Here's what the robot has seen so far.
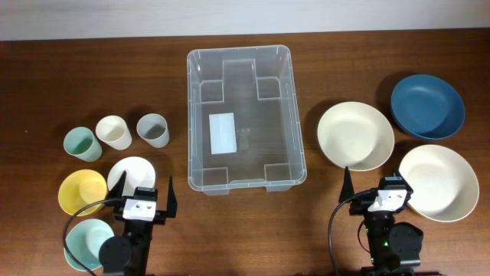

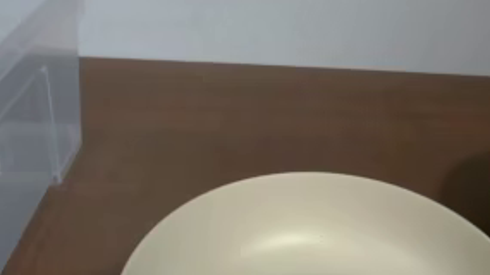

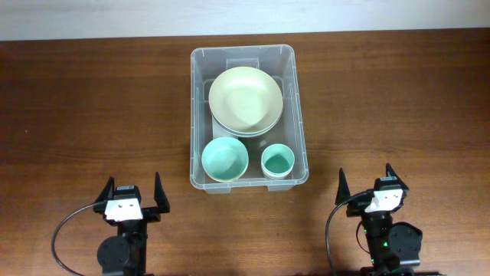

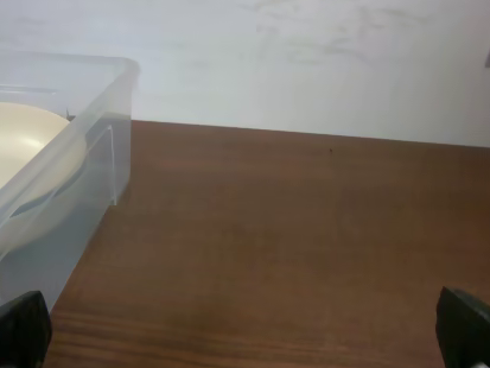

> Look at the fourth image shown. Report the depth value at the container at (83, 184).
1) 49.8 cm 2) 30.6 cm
2
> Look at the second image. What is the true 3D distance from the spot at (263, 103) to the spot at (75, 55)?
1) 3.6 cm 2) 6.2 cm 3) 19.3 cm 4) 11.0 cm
3
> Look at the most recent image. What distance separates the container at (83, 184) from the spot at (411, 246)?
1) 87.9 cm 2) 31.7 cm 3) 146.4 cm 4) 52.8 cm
2
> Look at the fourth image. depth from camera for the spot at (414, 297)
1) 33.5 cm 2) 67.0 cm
1
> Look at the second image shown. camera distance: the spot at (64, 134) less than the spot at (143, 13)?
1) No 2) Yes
2
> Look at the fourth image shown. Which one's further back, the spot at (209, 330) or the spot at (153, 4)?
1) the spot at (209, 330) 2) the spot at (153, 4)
2
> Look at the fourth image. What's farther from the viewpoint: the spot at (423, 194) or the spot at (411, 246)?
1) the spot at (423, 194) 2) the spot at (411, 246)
1
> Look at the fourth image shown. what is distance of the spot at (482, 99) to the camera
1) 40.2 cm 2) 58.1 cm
2
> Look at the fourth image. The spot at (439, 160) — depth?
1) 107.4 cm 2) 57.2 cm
2
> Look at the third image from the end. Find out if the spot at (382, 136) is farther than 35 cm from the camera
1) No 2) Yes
2
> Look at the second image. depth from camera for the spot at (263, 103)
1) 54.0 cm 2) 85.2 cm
1
